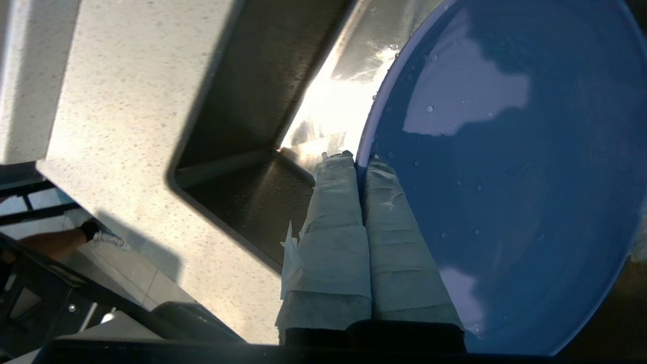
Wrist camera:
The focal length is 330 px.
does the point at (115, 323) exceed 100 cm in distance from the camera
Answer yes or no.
No.
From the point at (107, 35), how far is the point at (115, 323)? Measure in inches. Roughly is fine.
16 in.
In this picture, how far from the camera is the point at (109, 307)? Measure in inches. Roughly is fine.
20 in.
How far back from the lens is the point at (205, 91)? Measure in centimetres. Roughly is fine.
30 cm.
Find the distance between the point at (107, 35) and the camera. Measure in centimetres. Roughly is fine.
31 cm.
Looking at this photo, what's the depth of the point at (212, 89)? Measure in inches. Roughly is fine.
12 in.
